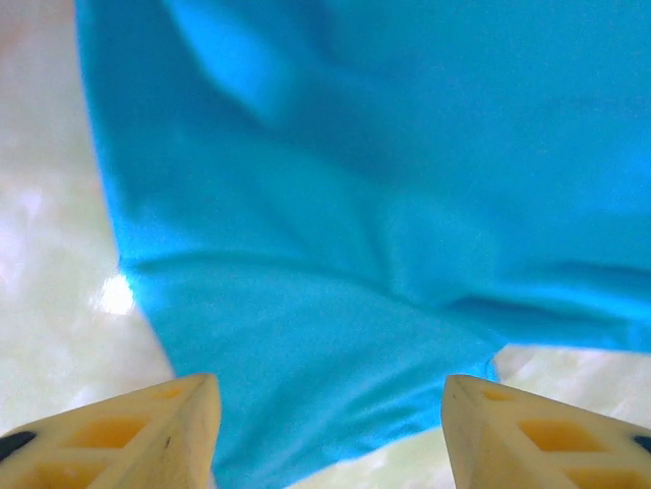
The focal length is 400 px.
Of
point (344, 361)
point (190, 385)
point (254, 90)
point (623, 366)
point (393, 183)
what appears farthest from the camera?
point (623, 366)

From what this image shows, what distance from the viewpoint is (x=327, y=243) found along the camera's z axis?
16.6 cm

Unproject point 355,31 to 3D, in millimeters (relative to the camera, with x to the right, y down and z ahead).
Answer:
(11, -77, 143)

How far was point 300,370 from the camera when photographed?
18.2cm

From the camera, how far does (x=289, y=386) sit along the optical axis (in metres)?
0.184

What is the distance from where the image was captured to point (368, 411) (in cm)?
19.6

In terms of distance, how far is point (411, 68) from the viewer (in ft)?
0.493

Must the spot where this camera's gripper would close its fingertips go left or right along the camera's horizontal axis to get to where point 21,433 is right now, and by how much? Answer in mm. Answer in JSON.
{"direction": "left", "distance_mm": 51}

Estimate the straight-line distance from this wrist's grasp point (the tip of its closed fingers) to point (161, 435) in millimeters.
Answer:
41

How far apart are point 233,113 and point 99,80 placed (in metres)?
0.044

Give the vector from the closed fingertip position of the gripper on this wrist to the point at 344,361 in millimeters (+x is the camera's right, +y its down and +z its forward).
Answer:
(8, 24, 89)

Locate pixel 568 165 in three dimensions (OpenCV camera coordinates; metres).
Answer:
(0.108, -0.035, 0.177)

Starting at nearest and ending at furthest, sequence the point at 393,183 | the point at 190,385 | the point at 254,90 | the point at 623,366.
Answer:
the point at 190,385
the point at 254,90
the point at 393,183
the point at 623,366

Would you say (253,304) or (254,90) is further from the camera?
(253,304)

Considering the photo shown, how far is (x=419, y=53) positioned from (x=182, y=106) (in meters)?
0.089

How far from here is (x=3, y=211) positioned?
138mm

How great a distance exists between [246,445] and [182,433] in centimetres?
13.2

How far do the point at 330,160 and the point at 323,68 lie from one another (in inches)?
1.30

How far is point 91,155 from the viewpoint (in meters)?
0.138

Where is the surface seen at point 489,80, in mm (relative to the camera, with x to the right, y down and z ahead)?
(65, -65, 158)

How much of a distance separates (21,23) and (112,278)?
8.8 cm

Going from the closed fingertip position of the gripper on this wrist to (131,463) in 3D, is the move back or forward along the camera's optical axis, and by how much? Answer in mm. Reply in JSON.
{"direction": "back", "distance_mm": 38}

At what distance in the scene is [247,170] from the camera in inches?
5.93

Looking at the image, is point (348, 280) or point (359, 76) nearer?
point (359, 76)

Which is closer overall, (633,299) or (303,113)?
(303,113)

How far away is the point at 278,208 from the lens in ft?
0.516
